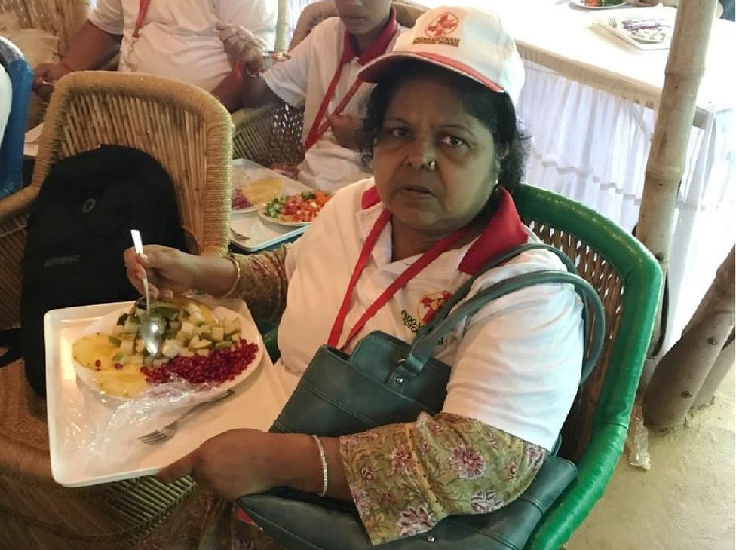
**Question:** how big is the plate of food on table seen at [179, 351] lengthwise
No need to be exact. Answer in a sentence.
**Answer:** The overall length of the plate of food on table seen at [179, 351] works out to 27 centimeters.

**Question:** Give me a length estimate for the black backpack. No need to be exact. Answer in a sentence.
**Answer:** The maximum extent of the black backpack is roughly 46 centimeters.

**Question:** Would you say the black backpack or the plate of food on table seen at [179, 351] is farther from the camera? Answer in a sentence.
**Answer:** Between the black backpack and the plate of food on table seen at [179, 351], the more distant from the lens is the black backpack.

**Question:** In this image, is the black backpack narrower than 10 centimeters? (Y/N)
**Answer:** N

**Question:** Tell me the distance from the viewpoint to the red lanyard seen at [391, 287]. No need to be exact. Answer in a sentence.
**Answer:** The camera sees the red lanyard seen at [391, 287] at a depth of 139 centimeters.

